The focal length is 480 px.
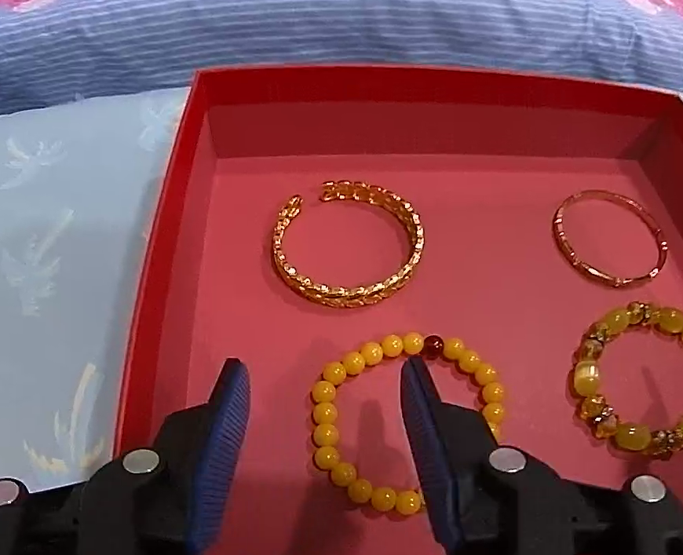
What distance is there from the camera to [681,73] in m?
0.300

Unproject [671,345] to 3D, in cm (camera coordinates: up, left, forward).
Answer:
(-3.1, -13.9, 16.8)

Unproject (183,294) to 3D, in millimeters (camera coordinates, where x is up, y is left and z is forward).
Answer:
(-6, 53, 157)

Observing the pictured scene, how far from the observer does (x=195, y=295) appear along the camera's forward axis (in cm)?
17.1

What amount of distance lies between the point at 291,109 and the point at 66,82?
0.188 metres

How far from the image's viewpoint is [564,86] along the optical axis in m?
0.192

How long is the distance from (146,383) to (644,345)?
0.181 metres

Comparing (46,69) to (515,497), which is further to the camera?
(46,69)

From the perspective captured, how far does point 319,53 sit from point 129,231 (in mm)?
174

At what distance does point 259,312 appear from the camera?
17.1cm

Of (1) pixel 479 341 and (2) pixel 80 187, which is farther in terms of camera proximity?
(2) pixel 80 187

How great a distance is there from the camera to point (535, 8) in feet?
0.914

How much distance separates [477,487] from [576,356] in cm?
11.0

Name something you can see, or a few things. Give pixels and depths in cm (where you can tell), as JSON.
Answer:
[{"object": "wide gold cuff", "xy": [348, 246], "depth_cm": 18.9}, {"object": "table", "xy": [9, 299], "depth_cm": 16.9}, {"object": "red box", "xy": [181, 173], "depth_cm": 15.7}, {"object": "thin gold bangle", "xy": [611, 238]}, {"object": "yellow bead bracelet", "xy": [323, 432]}, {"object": "amber bead bracelet", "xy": [648, 381]}]

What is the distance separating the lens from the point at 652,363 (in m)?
0.163

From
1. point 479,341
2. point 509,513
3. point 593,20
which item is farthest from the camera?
point 593,20

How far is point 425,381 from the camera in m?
0.108

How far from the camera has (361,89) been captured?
7.49 inches
